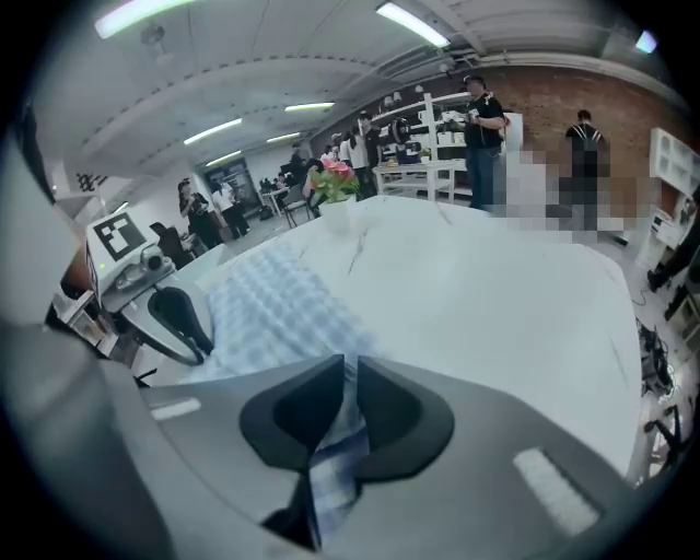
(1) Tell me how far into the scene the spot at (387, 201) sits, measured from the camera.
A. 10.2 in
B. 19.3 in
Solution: B
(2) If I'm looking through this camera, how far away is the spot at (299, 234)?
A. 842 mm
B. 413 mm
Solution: B
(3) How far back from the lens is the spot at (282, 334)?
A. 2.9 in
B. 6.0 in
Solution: B
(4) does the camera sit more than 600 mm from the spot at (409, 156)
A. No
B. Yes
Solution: B
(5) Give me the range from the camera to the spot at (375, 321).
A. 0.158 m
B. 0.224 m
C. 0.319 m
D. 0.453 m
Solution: A
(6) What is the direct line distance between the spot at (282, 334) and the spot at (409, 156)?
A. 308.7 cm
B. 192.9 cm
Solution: B
